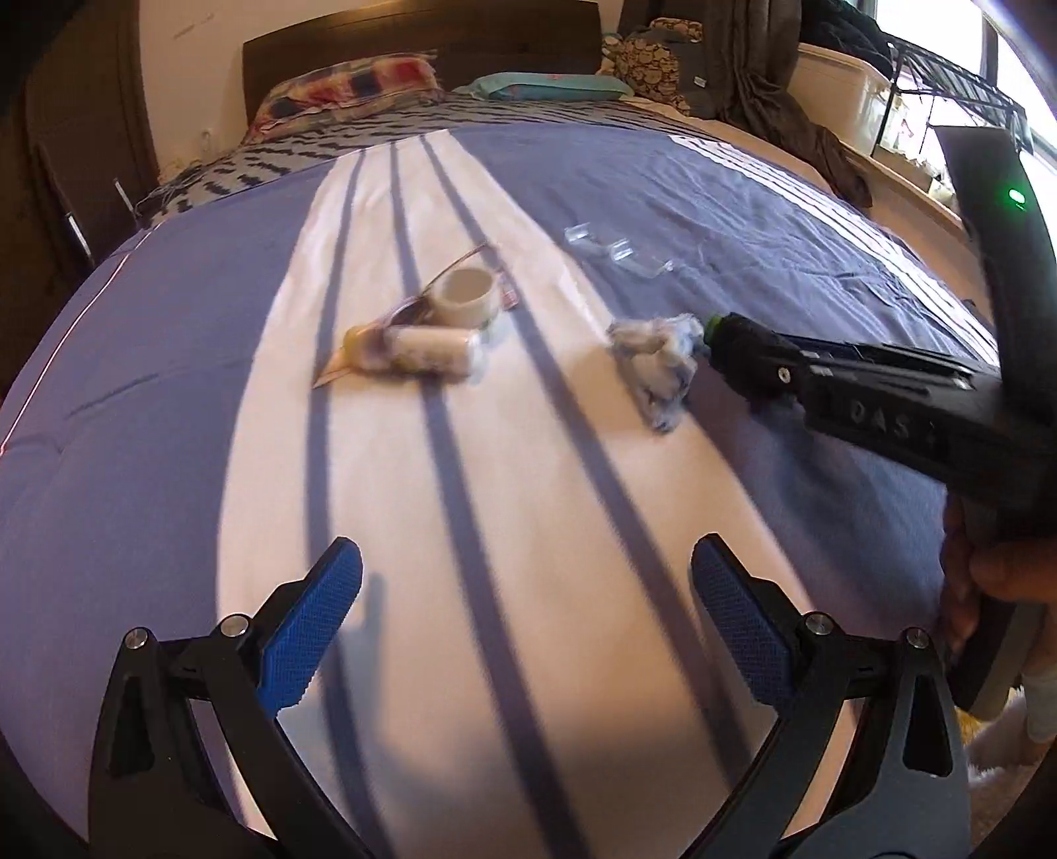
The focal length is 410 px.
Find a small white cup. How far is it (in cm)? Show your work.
Location: (468, 297)
Edge pixels: (428, 298), (501, 298)
Size in pixels = 501 − 428 = 73 px
Physical size ≈ 3.4 cm
Depth = focal length × physical size / size in pixels = 410 × 3.4 / 73 = 19.1 cm
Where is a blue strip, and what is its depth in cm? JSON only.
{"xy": [702, 678], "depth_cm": 9.5}
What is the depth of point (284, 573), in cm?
11.7
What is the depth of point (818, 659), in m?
0.050
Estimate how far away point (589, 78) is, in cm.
104.6
